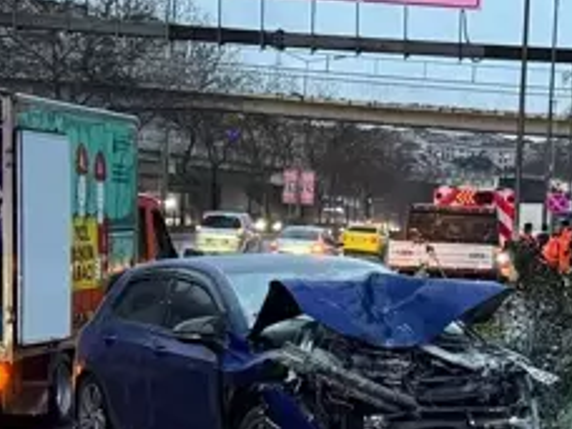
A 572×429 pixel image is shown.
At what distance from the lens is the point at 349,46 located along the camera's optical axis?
3296 centimetres

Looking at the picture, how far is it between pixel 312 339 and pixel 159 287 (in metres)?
2.37

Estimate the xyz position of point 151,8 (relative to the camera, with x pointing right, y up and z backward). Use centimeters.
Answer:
(-376, 579, -4270)

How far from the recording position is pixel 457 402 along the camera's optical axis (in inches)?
338

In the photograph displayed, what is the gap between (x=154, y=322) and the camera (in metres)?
10.8

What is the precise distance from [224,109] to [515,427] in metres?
46.1

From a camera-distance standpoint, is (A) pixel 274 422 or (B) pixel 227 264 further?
(B) pixel 227 264

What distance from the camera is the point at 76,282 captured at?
14.7m

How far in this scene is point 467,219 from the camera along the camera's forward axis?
109 feet

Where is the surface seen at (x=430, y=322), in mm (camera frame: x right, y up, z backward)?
(859, -642, -8799)

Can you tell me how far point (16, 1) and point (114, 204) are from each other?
17.8m

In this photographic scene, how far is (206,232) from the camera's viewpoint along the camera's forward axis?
1906 inches

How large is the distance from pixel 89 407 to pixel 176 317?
58.2 inches

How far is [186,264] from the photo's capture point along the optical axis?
10.9 m

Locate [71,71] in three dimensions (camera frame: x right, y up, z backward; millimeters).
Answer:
(-5609, 3741, -39810)

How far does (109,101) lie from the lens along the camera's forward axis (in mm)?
41985

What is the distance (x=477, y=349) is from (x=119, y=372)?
9.65 ft

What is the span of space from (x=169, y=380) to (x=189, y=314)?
52 centimetres

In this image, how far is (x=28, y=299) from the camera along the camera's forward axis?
1340cm
